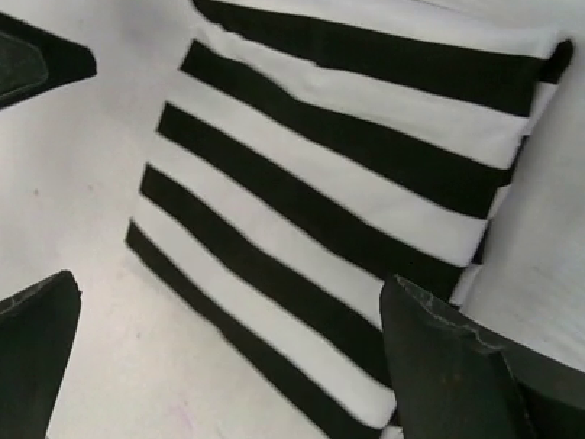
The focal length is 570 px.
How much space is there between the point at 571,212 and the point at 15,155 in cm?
51.2

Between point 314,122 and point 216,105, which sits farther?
point 216,105

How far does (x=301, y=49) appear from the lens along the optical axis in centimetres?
26.5

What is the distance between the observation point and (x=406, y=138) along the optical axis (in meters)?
0.234

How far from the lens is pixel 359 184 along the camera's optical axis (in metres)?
0.254

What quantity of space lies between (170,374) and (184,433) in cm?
4.1

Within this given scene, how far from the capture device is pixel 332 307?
27.0 centimetres

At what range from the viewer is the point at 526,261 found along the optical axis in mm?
225

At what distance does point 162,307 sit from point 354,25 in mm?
238

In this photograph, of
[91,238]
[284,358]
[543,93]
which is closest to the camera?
[543,93]

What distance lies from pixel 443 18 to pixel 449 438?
0.555ft

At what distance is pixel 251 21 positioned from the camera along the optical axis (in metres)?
0.287

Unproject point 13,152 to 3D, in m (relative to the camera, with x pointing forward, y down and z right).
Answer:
(0.553, -0.067, -0.281)

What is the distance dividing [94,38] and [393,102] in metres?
0.292

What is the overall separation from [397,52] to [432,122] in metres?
0.032

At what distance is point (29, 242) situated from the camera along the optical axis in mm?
540

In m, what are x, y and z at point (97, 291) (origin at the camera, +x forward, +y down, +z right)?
(0.454, 0.059, -0.160)

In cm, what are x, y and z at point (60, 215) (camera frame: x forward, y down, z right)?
(49.2, -0.4, -20.7)

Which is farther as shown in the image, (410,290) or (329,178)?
(329,178)

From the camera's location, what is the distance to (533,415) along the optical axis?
2.84 inches

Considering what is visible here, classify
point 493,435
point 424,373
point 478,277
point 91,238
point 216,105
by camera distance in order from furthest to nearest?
point 91,238, point 216,105, point 478,277, point 424,373, point 493,435

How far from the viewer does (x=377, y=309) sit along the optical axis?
0.252m

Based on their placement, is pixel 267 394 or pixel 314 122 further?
pixel 267 394
